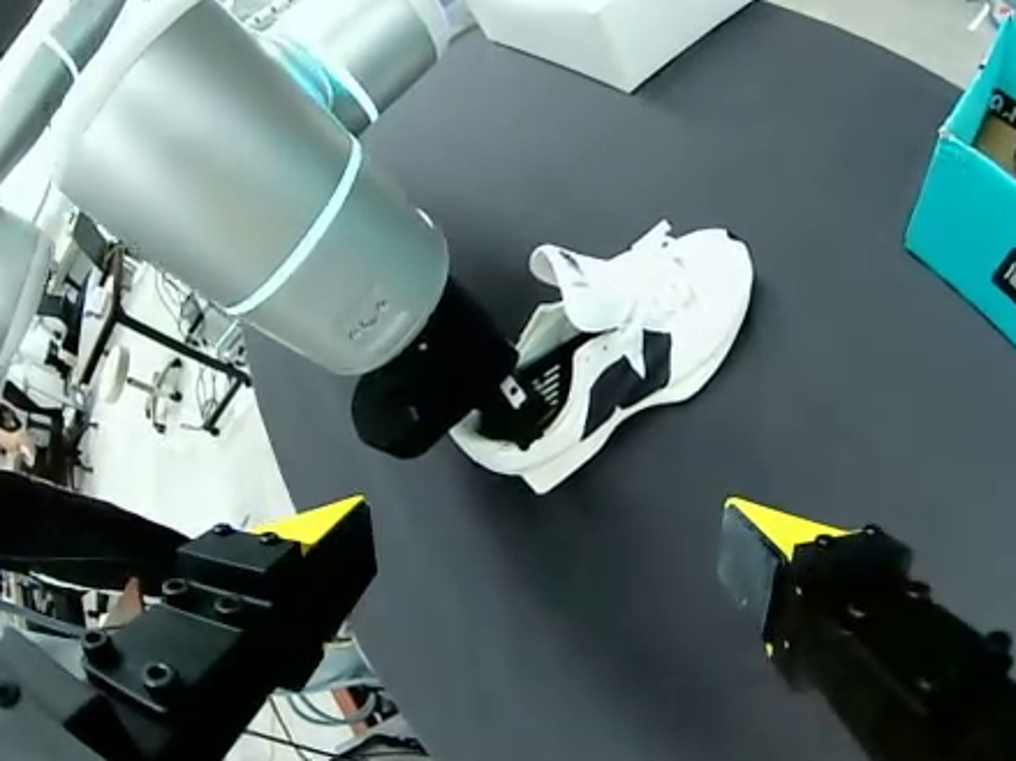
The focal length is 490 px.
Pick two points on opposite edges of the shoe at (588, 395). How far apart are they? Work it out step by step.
True size: about 24.2 cm
Opposite edges: (545, 491), (666, 225)
Apparent size = sqrt((666 - 545)^2 + (491 - 225)^2) = 292 px
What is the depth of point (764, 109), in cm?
49.7
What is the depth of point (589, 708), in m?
0.322
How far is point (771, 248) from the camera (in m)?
0.431
